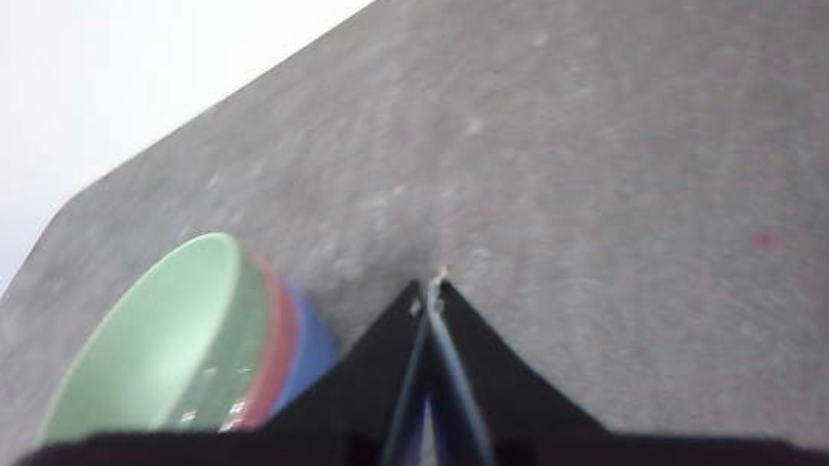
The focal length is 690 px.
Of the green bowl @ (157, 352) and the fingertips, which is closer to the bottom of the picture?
The green bowl @ (157, 352).
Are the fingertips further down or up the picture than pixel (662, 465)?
Up.
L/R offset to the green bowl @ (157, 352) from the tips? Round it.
17 cm left.
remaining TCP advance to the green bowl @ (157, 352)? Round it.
About 24 cm.
